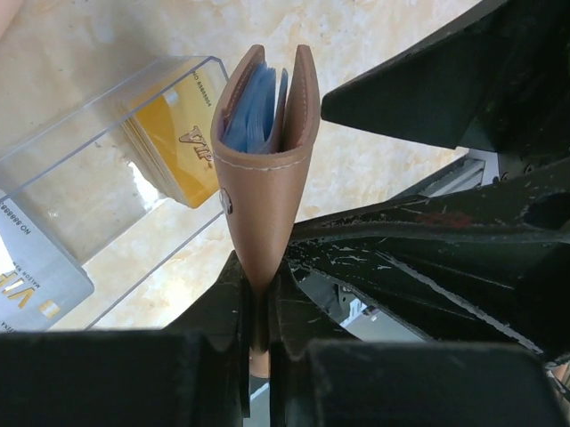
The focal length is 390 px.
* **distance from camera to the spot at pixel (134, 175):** 28 cm
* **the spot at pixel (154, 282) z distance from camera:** 32 cm
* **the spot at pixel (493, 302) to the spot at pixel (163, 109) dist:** 20 cm
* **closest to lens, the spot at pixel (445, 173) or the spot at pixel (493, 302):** The spot at pixel (493, 302)
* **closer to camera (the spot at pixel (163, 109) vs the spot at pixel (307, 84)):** The spot at pixel (307, 84)
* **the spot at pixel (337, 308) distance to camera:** 53 cm
